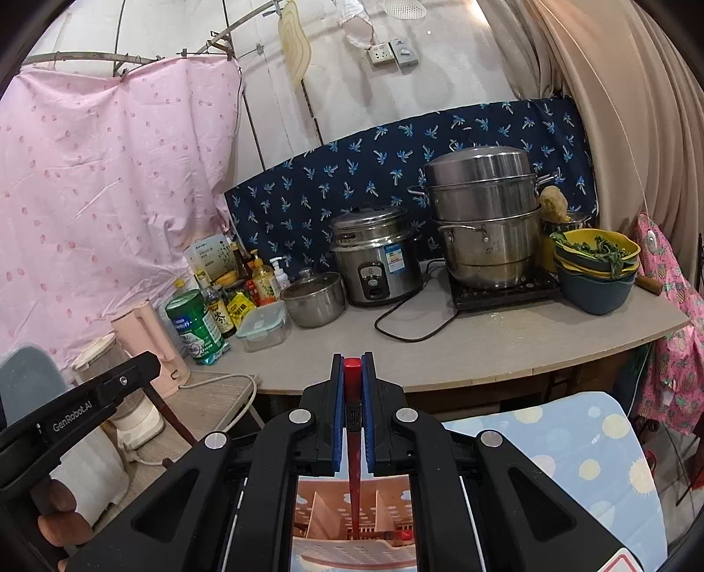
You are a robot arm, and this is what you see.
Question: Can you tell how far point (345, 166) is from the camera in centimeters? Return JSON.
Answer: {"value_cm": 88.5}

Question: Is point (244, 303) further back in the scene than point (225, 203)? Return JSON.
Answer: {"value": false}

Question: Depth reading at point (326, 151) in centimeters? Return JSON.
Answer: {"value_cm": 87.5}

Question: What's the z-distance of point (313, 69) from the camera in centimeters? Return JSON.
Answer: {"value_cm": 82.9}

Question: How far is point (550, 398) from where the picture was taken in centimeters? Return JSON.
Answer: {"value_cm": 55.0}

